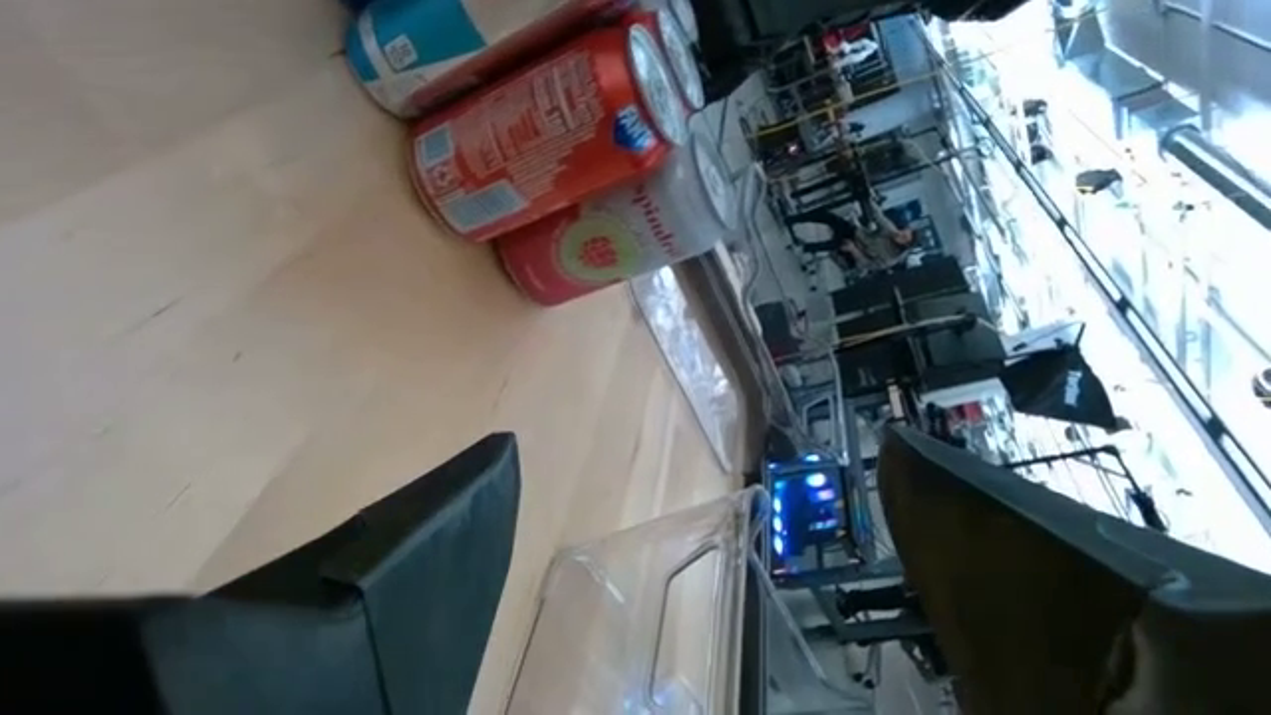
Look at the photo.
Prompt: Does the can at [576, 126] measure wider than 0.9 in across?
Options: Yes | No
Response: Yes

